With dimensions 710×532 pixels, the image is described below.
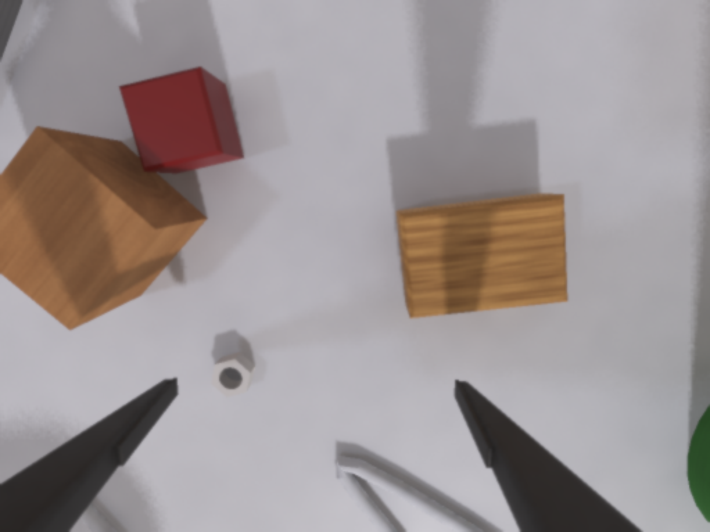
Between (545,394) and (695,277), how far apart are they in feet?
0.210

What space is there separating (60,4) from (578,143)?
17.2 cm

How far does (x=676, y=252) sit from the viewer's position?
147 mm

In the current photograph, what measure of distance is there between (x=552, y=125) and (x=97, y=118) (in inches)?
5.87

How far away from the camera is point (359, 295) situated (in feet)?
0.502

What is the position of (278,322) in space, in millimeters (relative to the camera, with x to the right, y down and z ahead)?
(-27, 20, 156)

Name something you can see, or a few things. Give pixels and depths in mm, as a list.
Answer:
- block [483, 255]: 130 mm
- cube [86, 223]: 113 mm

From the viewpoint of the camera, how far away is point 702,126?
0.140 meters

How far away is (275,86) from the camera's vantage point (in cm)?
14.1

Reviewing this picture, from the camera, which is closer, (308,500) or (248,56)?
(248,56)

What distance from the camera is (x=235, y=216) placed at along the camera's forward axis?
0.149 m

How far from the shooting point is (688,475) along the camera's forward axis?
0.530 feet

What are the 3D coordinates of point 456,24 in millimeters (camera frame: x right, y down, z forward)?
(32, -76, 136)

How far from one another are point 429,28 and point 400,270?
7.8 cm

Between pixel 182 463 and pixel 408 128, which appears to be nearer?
pixel 408 128

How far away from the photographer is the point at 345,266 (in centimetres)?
15.1

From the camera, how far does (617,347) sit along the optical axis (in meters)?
0.154
